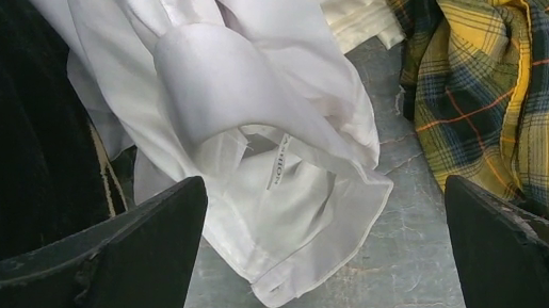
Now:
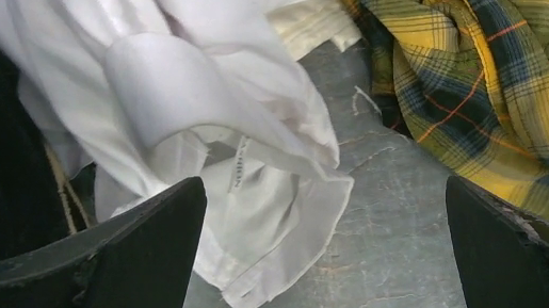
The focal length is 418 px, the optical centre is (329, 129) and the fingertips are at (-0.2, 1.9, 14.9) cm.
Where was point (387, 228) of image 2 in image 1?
[421, 233]
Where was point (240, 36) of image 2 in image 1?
[293, 32]
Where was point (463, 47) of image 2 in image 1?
[506, 59]
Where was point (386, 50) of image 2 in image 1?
[428, 36]
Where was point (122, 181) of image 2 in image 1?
[160, 167]
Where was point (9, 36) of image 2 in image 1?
[62, 16]
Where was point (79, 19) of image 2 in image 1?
[134, 5]
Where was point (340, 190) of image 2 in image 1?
[379, 193]
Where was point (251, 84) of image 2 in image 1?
[299, 80]
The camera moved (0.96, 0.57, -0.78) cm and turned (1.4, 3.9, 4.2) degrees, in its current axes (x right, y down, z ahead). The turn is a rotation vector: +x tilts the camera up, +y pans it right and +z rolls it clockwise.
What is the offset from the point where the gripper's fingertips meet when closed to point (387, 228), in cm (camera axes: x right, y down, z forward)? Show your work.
Same point in image 1: (421, 233)
Lens distortion: small
With the camera's turn undone = (421, 233) rotated by (-1.4, -3.9, -4.2) degrees = (400, 237)
Disparity in x = 400 - 387 = 13 px
Pixels from centre = 400 - 329 = 71 px
Depth = (focal length * move right - pixels from centre * move ahead) / disparity = (418 * 0.96 - 71 * (-0.78)) / 13 = (401.28 - (-55.38)) / 13 = 456.66 / 13 = 35.1 cm
Right of the camera = (x - centre x) * depth / focal length = (387 - 329) * 35.1 / 418 = 4.9 cm
Down from the camera = (y - centre y) * depth / focal length = (228 - 129) * 35.1 / 418 = 8.3 cm
Offset = (right, down, depth) - fingertips = (4.9, 8.3, 35.1) - (-0.2, 1.9, 14.9) = (5.1, 6.4, 20.2) cm
Between the fingers? no
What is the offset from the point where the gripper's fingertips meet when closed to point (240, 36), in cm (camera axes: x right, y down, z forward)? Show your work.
Same point in image 1: (293, 32)
Lens distortion: small
With the camera's turn undone = (293, 32) rotated by (-1.4, -3.9, -4.2) degrees = (258, 46)
Disparity in x = 258 - 240 = 18 px
Pixels from centre = 258 - 329 = -71 px
Depth = (focal length * move right - pixels from centre * move ahead) / disparity = (418 * 0.96 - (-71) * (-0.78)) / 18 = (401.28 - 55.38) / 18 = 345.9 / 18 = 19.2 cm
Right of the camera = (x - centre x) * depth / focal length = (240 - 329) * 19.2 / 418 = -4.1 cm
Down from the camera = (y - centre y) * depth / focal length = (36 - 129) * 19.2 / 418 = -4.3 cm
Offset = (right, down, depth) - fingertips = (-4.1, -4.3, 19.2) - (-0.2, 1.9, 14.9) = (-3.9, -6.2, 4.3) cm
Between the fingers? no
